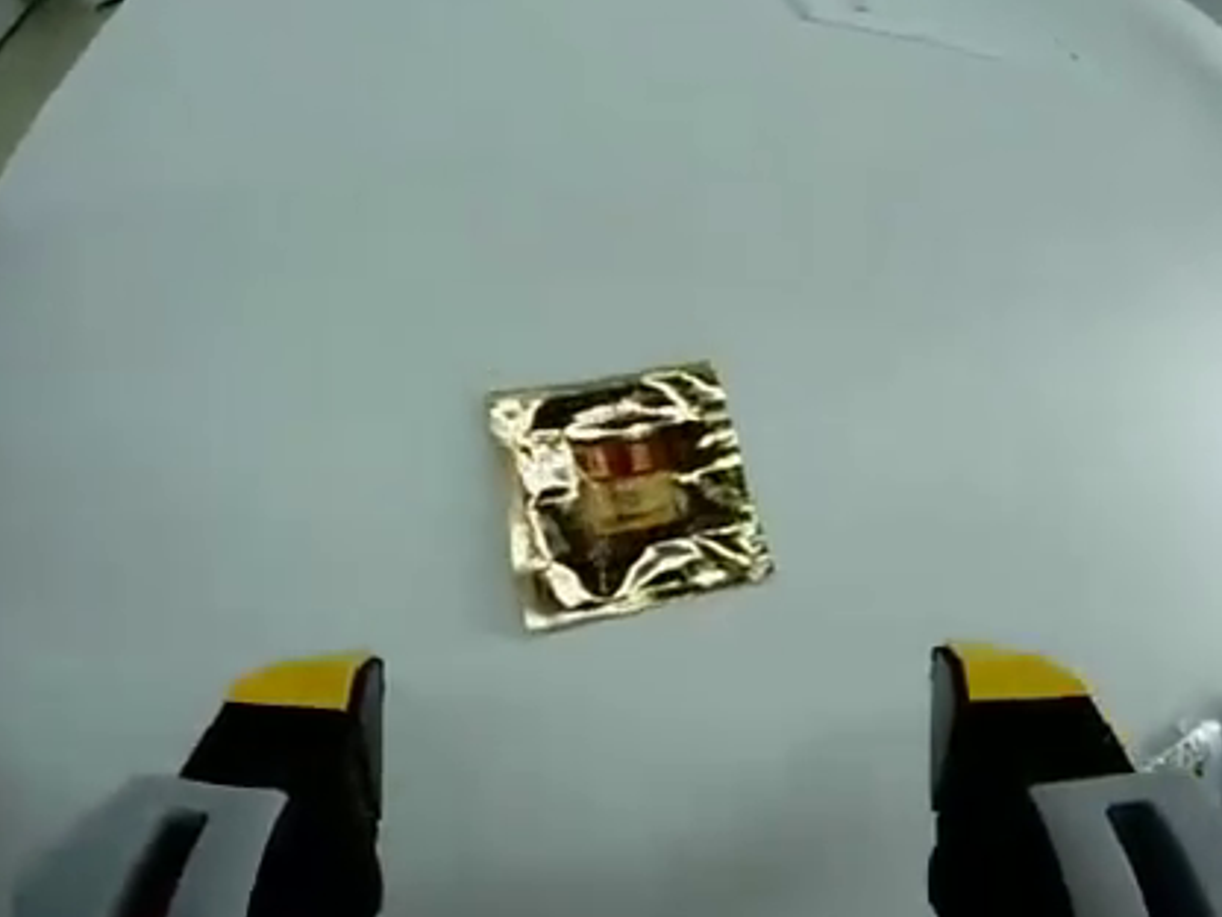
the gold packet distance from lens:
16 centimetres
the gold packet grasp width:
6 centimetres
